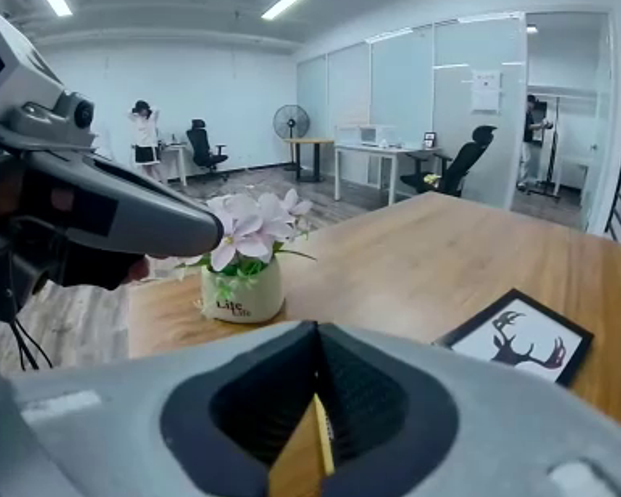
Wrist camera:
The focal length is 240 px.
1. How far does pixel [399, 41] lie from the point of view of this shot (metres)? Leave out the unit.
2.563
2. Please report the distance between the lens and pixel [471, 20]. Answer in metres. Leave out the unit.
1.751
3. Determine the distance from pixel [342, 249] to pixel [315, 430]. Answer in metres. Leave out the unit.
0.368
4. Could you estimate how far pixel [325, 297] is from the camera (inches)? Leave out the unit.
15.8
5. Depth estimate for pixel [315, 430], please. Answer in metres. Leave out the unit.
0.224
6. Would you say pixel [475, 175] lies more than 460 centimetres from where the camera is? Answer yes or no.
no
